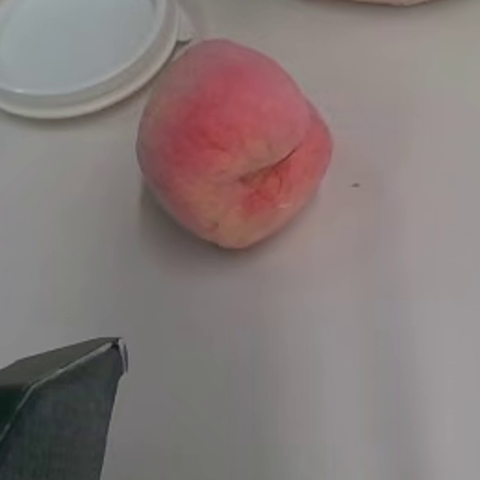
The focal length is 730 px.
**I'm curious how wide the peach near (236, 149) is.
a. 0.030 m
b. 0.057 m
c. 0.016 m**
b

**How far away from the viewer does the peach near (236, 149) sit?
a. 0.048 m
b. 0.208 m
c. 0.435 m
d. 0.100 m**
b

